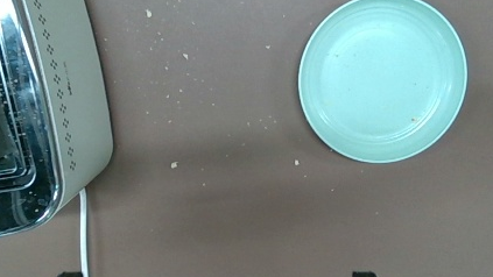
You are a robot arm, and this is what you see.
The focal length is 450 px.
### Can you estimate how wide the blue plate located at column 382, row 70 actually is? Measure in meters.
0.199m

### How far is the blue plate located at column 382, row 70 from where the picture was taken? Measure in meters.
0.542m

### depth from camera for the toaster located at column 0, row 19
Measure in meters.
0.352m

